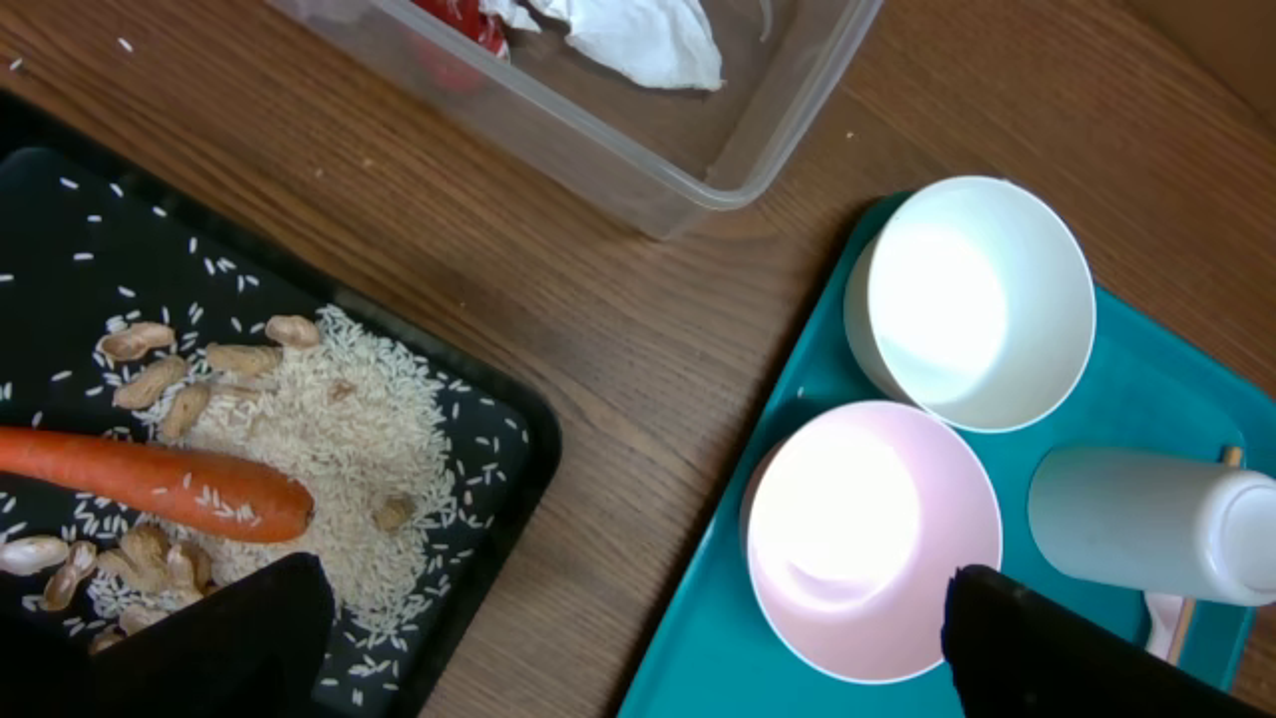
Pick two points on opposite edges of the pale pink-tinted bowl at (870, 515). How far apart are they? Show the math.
True size ≈ 12.1 cm
Opposite edges: (797, 653), (936, 420)
Size in the image = √((936 − 797)² + (653 − 420)²) = 271 px
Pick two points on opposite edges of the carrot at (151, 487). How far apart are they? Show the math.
True size ≈ 2.5 cm
Opposite edges: (146, 512), (161, 448)
Size in the image = √((161 − 146)² + (512 − 448)²) = 66 px
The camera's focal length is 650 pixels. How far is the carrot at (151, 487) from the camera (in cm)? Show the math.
Depth = focal length × true size ÷ size in the image = 650 × 2.5 ÷ 66 = 24.6 cm
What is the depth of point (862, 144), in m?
0.350
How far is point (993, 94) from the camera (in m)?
0.370
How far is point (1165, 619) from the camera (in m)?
0.357
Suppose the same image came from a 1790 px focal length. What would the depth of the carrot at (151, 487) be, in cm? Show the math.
Depth = focal length × true size ÷ size in the image = 1790 × 2.5 ÷ 66 = 67.8 cm
